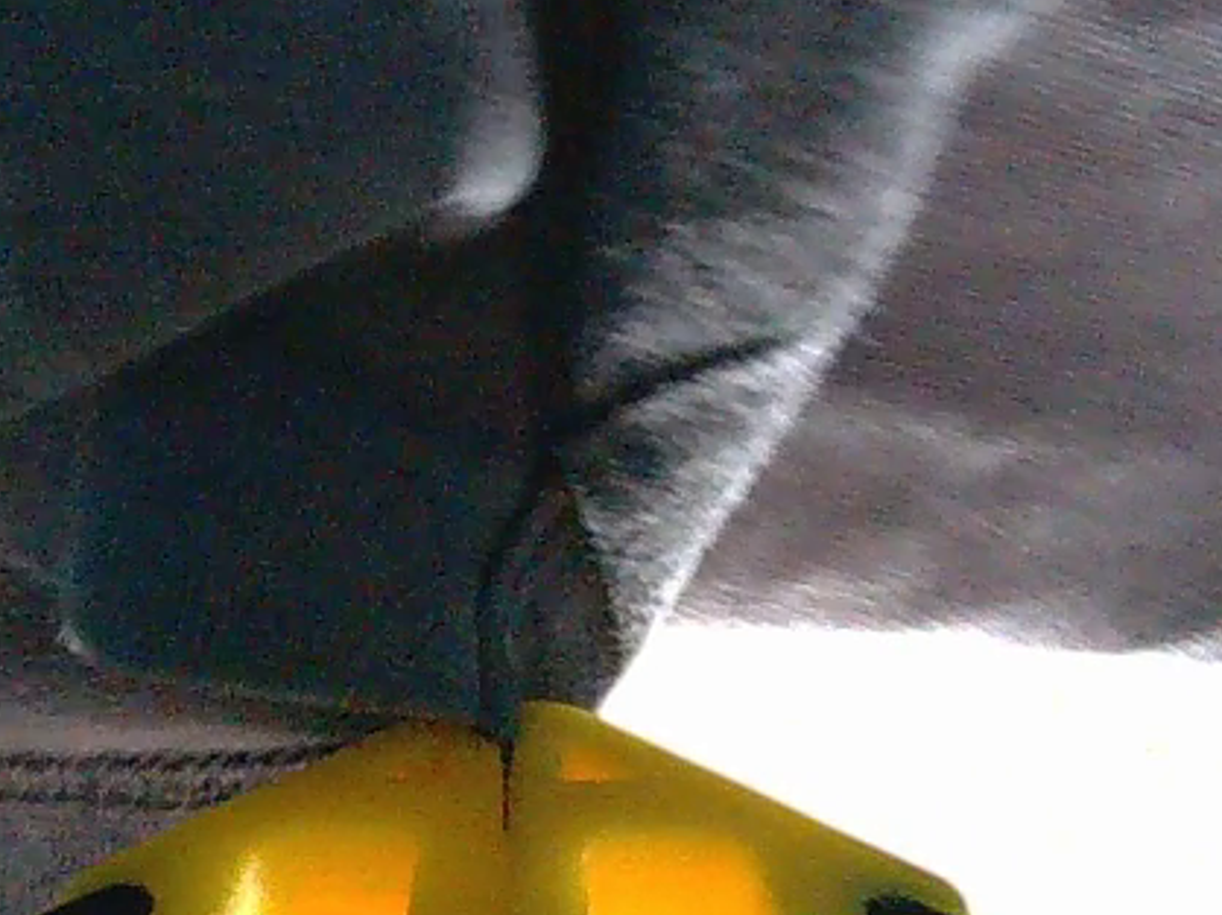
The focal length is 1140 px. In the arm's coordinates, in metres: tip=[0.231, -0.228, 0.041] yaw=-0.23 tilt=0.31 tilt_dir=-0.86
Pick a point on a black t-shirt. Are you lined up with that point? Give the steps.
Black t-shirt: pixel (144, 89)
Going straight down, the gripper lands at: (478, 664)
Gap right in the picture ≈ -0.019 m
Gap up in the picture ≈ 0.051 m
Picture right, in the arm's axes = (cos(yaw), sin(yaw)) = (cos(-0.23), sin(-0.23)) = (0.974, -0.228)
Picture up, in the arm's axes = (-sin(yaw), cos(yaw)) = (0.228, 0.974)
Move = gap right × picture right + gap up × picture up = -0.019 × (0.974, -0.228) + 0.051 × (0.228, 0.974) = (-0.007, 0.054) m
New position = tip + move = (0.231, -0.228) + (-0.007, 0.054) = (0.224, -0.174) m
Length of the move = √((-0.007)² + 0.054²) = 0.054 m
Lined up (within 0.02 m)? 0.054 ≥ 0.02, so no
